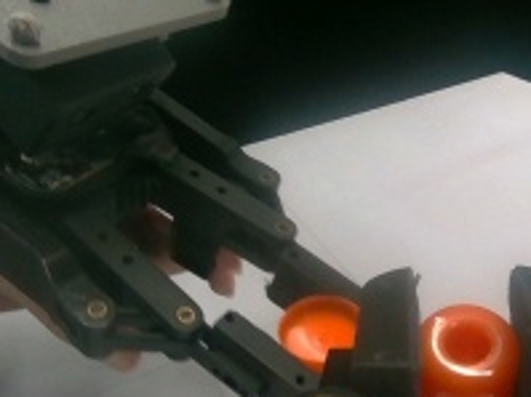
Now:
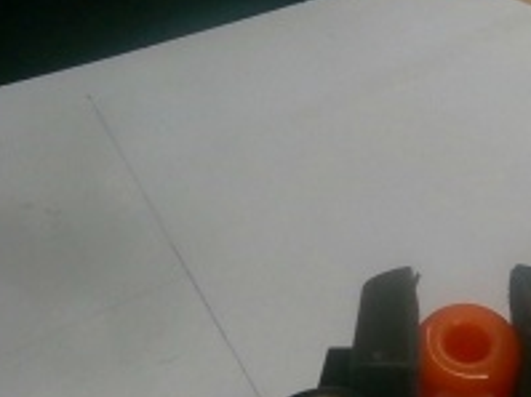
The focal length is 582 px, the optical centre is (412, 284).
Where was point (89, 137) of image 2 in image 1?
hidden
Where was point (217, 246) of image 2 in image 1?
[373, 270]
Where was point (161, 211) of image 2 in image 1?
[326, 248]
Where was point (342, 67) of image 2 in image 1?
[444, 149]
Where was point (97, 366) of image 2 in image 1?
hidden
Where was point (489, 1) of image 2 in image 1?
out of view
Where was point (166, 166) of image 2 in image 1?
[322, 218]
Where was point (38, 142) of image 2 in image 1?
hidden
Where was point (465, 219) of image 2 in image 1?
out of view
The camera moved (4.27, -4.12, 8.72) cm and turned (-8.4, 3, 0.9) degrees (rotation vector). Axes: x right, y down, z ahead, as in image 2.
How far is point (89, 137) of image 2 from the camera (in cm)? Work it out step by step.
In image 1: hidden, so can't triangulate
Estimated depth: about 32.0 cm
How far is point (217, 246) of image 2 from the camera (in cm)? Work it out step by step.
In image 1: (373, 270)
Lens distortion: small
Corrected for the turn = (373, 270) rotated by (8.4, -3, -0.9) degrees = (341, 184)
Shift in x = 341 - 217 = 124 px
Pixels from centre = 341 - 412 = -71 px
Depth = (focal length * move right - pixels from centre * move ahead) / shift = (582 * 4.27 - (-71) * 8.72) / 124 = (2485.14 - (-619.12)) / 124 = 3104.26 / 124 = 25.0 cm
